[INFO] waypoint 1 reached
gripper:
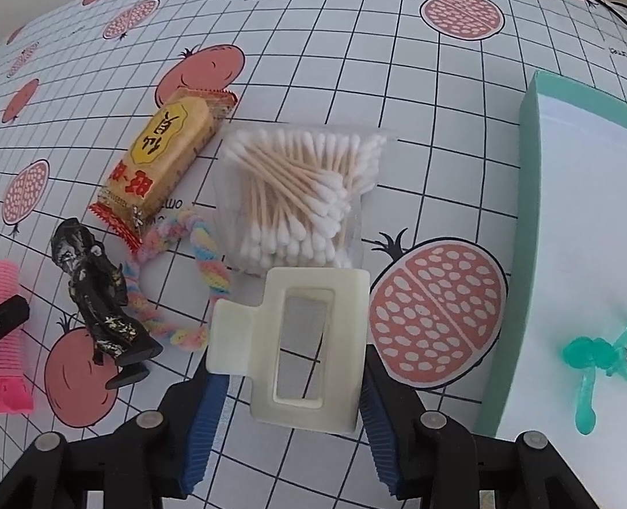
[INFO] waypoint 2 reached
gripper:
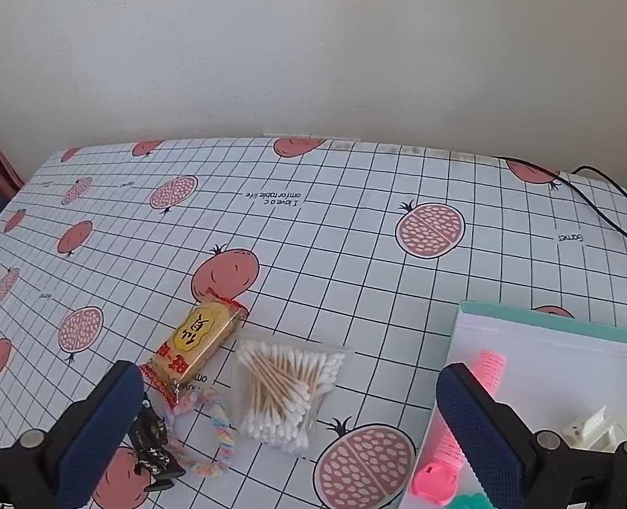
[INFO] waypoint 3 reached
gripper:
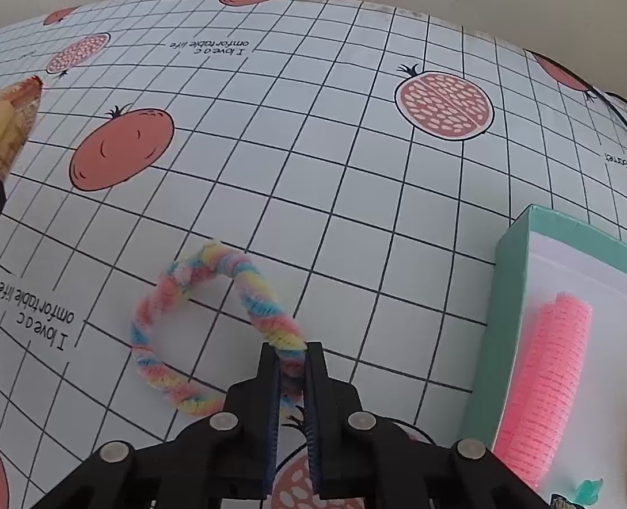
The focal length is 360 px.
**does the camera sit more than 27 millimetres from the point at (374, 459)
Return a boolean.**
true

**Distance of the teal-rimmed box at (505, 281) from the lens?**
130 millimetres

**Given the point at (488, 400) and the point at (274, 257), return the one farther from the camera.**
the point at (274, 257)

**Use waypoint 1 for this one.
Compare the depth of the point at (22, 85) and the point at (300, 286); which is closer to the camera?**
the point at (300, 286)

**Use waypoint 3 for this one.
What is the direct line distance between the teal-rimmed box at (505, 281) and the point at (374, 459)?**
96 millimetres

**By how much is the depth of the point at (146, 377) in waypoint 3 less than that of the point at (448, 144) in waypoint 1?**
62 millimetres

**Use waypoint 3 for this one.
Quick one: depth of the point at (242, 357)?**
129 millimetres

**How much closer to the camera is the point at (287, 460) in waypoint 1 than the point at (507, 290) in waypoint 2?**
122 millimetres

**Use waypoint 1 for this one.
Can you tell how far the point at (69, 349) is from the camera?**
196 millimetres

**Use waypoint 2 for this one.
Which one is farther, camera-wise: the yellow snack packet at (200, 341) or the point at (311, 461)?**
the yellow snack packet at (200, 341)

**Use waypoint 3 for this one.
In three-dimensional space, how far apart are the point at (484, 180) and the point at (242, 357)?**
144 millimetres

